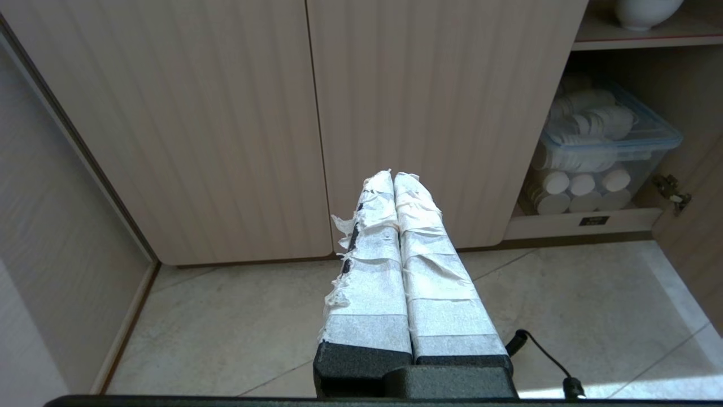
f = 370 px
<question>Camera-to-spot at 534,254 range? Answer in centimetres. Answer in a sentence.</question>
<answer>That's 97.0 cm.</answer>
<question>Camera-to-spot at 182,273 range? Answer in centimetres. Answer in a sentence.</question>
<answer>That's 95.7 cm.</answer>
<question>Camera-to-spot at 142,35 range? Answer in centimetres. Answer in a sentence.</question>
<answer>That's 54.0 cm.</answer>
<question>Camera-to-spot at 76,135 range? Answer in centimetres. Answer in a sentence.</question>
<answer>That's 70.1 cm.</answer>
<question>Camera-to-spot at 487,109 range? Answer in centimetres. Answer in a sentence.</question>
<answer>That's 65.7 cm.</answer>
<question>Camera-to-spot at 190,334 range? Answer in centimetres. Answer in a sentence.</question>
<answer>That's 82.9 cm.</answer>
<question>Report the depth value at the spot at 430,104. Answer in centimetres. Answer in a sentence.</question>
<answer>Its depth is about 64.3 cm.</answer>
